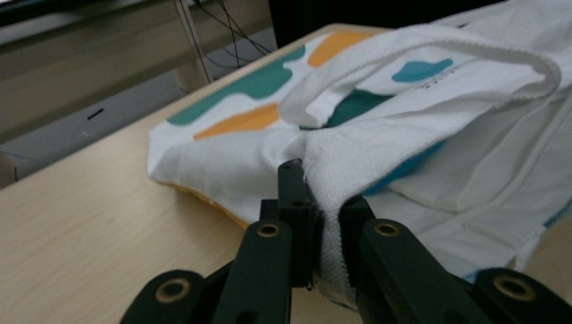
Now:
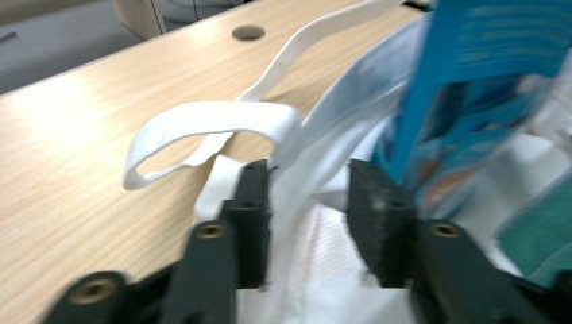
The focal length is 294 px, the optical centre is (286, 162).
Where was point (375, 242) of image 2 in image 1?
on the gripper
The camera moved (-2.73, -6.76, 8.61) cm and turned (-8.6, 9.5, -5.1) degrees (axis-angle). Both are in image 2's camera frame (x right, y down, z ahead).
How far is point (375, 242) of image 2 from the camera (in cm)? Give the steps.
Match in image 1: it moves with the camera, so can't triangulate
Estimated depth ~ 7.9 cm
